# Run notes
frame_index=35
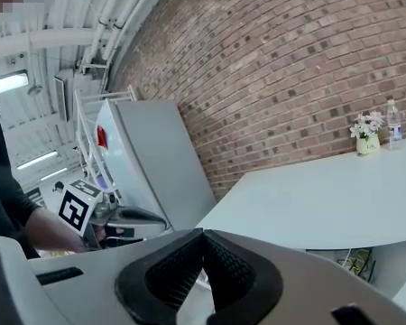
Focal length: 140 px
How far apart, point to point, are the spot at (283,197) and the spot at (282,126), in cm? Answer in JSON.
{"result_cm": 43.3}
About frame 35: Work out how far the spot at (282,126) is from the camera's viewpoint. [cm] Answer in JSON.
{"result_cm": 71.5}
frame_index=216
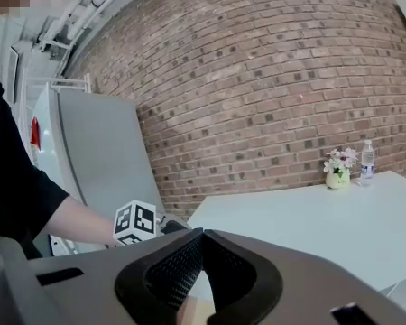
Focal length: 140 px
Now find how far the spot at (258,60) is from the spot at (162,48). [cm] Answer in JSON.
{"result_cm": 61.5}
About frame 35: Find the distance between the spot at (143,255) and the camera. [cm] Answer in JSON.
{"result_cm": 6.4}
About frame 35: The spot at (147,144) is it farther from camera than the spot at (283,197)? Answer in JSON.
{"result": true}
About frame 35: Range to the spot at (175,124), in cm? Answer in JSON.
{"result_cm": 100.6}
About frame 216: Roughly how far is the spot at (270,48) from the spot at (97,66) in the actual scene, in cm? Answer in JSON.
{"result_cm": 147.0}
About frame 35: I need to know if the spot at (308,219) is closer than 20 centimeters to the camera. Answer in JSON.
{"result": false}
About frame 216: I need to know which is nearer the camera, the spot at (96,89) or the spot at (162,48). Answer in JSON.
{"result": "spot at (162,48)"}
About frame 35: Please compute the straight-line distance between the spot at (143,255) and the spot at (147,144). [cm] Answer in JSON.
{"result_cm": 79.8}
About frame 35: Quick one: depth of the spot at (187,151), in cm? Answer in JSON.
{"result_cm": 104.0}
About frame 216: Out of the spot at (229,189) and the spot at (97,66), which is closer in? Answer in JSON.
{"result": "spot at (229,189)"}
